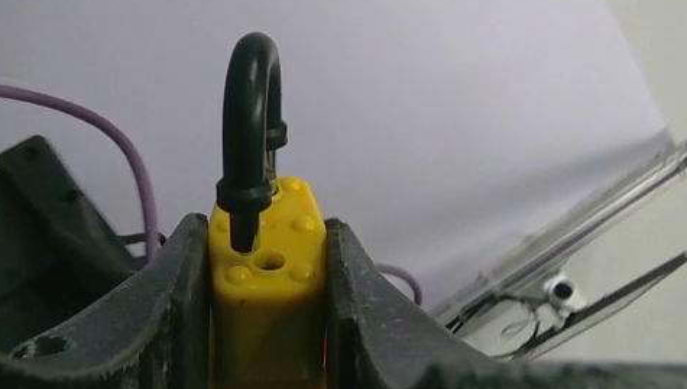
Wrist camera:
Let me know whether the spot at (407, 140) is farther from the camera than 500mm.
Yes
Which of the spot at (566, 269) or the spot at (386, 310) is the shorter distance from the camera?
Weighing the spot at (566, 269) against the spot at (386, 310) for camera distance, the nearer is the spot at (386, 310).
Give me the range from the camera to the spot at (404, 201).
The camera sees the spot at (404, 201) at a depth of 816mm.
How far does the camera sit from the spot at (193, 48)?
By my estimate, the spot at (193, 48) is 697mm from the camera.
